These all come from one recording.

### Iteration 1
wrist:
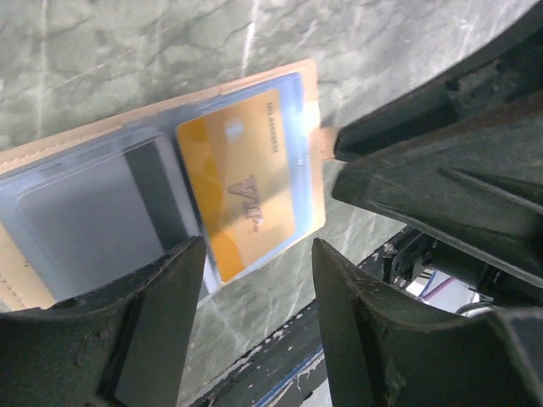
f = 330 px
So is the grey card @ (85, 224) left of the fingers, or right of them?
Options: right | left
left

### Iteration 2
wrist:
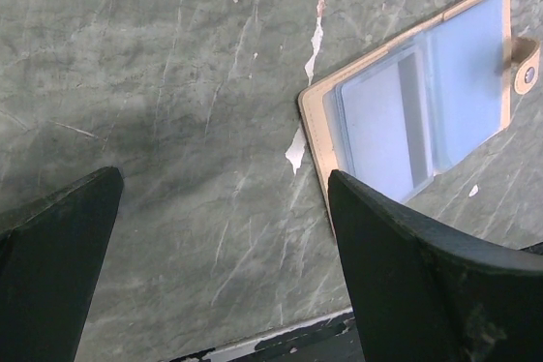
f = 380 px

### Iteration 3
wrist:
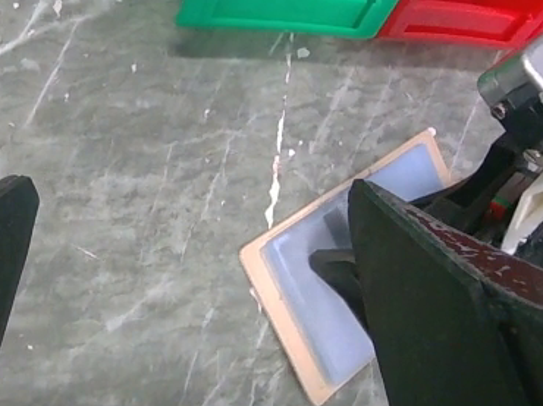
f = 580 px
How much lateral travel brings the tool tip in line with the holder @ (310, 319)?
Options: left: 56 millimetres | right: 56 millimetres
right: 56 millimetres
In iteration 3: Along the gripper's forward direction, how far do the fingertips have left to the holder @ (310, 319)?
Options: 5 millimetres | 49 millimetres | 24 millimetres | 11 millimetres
49 millimetres
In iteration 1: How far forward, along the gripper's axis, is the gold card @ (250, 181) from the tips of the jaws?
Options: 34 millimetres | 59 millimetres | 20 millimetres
34 millimetres
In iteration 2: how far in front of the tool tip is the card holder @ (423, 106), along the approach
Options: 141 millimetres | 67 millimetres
67 millimetres
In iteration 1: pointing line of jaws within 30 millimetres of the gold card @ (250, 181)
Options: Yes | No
Yes
